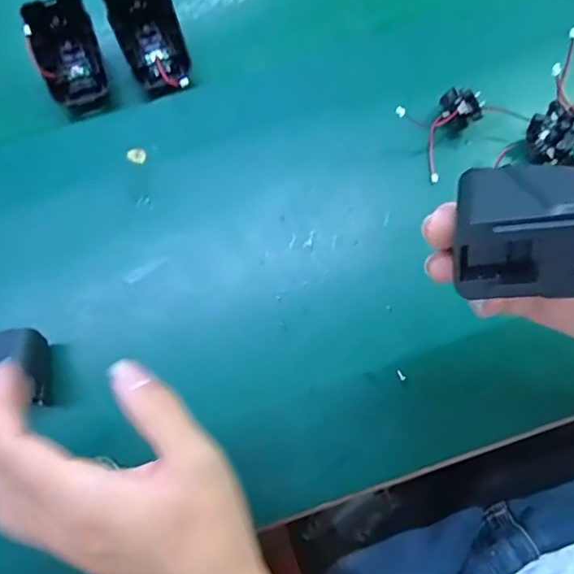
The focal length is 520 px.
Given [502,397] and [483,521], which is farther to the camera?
[483,521]

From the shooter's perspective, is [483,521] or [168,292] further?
[483,521]

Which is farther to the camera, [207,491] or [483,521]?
[483,521]

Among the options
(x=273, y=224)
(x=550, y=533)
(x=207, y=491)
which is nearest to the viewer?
(x=207, y=491)

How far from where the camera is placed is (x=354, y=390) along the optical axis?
1.072 feet

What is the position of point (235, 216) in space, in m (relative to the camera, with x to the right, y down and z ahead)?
(-0.035, -0.048, 0.352)

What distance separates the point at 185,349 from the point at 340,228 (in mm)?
129

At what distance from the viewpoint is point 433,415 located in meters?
0.330

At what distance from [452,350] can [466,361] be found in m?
0.011

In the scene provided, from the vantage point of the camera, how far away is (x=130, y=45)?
1.234 feet

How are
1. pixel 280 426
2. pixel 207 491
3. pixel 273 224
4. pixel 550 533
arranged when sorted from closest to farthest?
pixel 207 491 → pixel 280 426 → pixel 273 224 → pixel 550 533

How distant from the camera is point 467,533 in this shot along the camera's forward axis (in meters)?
0.405

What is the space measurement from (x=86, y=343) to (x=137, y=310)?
4.0 cm

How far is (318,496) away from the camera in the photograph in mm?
309

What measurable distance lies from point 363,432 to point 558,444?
22.9 centimetres

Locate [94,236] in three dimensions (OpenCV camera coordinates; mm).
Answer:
(-132, -35, 351)

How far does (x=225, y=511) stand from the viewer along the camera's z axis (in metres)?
0.218

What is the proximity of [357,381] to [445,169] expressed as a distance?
160 mm

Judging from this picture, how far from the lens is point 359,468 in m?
0.320

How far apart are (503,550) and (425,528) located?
58 millimetres

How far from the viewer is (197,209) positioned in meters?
0.352

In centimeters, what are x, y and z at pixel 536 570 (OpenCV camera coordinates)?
(18.4, 20.9, 37.5)

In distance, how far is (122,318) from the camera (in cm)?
33.0
